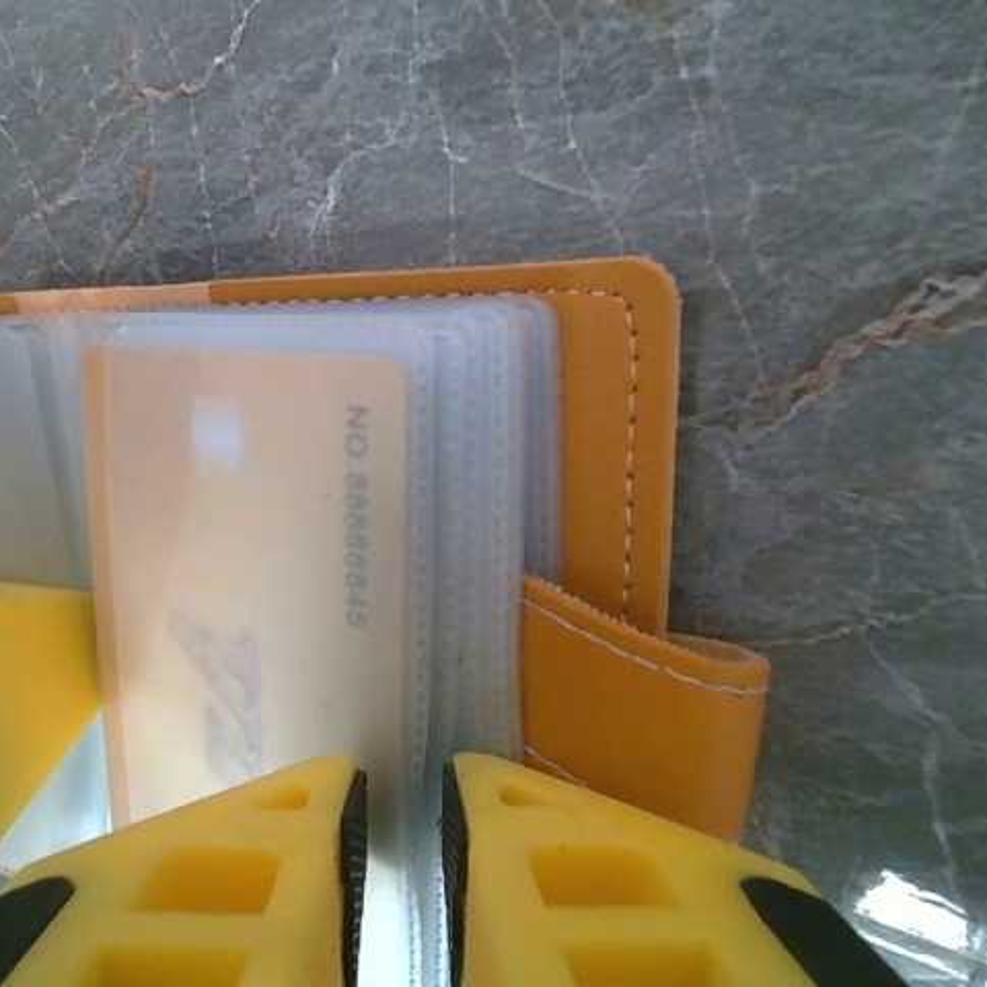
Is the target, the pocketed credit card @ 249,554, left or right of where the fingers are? left
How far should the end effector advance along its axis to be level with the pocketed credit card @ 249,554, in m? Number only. 0.015
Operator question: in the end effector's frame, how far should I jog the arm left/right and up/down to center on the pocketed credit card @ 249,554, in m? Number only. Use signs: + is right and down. (-0.019, -0.023)
